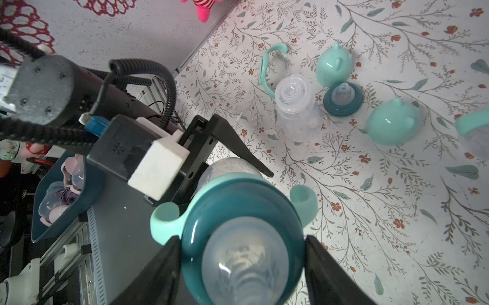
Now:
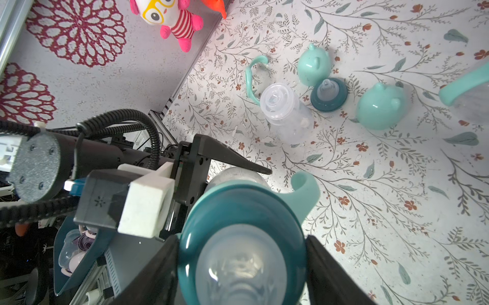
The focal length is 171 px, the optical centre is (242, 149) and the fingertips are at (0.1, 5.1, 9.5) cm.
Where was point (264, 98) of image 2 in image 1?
[280, 88]
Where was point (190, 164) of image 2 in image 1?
[201, 141]
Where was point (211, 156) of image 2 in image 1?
[220, 139]
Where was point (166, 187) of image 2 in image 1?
[184, 157]
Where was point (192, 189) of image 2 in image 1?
[194, 165]
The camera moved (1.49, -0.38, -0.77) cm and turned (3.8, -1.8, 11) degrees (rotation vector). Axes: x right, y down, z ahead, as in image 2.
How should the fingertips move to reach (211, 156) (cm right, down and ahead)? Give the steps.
In image 1: (220, 139)
Lens distortion: small
With the camera's turn undone = (220, 139) rotated by (-3.8, 1.8, -11) degrees = (225, 154)
Shift in x = 225 − 211 = 14 px
Pixels from centre = 225 − 242 = -17 px
Depth = (focal length × move right − pixels from centre × move ahead) / shift = (171 × 1.49 − (-17) × (-0.77)) / 14 = (254.79 − 13.09) / 14 = 241.7 / 14 = 17.3 cm
Right of the camera = (x − centre x) × depth / focal length = (211 − 242) × 17.3 / 171 = -3.1 cm
Down from the camera = (y − centre y) × depth / focal length = (156 − 149) × 17.3 / 171 = 0.7 cm
Offset = (right, down, depth) − fingertips = (-3.1, 0.7, 17.3) − (0.1, 5.1, 9.5) = (-3.2, -4.4, 7.8) cm
If I closed now, would that point be between the fingertips? no
